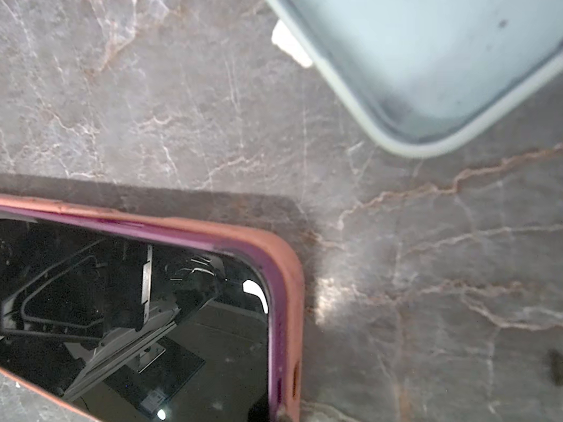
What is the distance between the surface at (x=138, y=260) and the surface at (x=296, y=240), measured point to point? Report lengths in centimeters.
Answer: 4.6 cm.
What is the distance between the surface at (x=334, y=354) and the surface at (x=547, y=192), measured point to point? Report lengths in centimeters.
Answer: 5.9 cm.
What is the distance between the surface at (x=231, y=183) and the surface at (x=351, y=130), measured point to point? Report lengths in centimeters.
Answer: 3.5 cm.
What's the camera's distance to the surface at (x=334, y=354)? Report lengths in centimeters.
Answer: 9.7 cm.
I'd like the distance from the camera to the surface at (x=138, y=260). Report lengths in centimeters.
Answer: 10.2 cm.
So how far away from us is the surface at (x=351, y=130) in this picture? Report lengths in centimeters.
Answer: 8.7 cm.
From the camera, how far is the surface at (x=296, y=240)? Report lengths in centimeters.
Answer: 9.6 cm.
